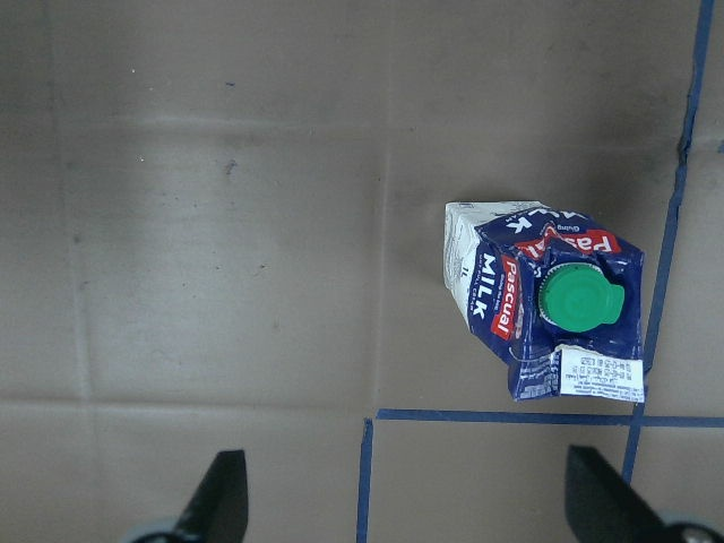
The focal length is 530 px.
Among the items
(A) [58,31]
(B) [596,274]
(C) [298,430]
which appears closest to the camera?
(B) [596,274]

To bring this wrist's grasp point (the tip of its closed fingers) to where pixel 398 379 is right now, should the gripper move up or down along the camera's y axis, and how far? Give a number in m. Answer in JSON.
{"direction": "down", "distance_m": 0.035}

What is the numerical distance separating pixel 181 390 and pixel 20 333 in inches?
5.54

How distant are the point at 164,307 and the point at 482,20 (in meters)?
0.333

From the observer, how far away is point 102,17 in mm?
382

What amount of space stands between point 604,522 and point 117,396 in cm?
43.0

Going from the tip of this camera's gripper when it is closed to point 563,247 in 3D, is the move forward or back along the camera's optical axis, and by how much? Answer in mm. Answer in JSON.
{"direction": "forward", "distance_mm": 86}

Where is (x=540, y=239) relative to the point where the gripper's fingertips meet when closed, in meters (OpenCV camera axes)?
(0.077, -0.074, 0.106)

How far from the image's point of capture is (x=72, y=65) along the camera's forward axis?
0.390m

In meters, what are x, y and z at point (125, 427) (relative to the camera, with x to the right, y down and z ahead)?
(-0.209, 0.136, 0.460)

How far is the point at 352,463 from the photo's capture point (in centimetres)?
47.0

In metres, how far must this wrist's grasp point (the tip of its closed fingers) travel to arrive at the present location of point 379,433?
0.315

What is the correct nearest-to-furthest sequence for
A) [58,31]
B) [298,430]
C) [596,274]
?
[596,274] → [58,31] → [298,430]

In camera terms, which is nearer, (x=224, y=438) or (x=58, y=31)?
(x=58, y=31)

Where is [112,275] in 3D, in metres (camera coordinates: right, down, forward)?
(-0.205, 0.003, 0.428)

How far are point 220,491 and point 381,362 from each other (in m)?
0.330

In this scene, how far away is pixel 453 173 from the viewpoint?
41.0cm

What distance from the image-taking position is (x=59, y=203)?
414mm

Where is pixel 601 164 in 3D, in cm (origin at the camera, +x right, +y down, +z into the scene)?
(18.5, -8.3, 41.0)

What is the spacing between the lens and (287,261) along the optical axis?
0.426 m

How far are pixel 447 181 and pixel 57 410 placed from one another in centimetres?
38.5

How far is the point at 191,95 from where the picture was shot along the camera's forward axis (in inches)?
15.57

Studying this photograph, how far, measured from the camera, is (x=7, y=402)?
1.488 ft

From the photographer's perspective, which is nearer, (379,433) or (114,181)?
(114,181)

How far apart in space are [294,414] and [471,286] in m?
0.219

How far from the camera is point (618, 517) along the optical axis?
0.114m

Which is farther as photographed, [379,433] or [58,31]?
[379,433]
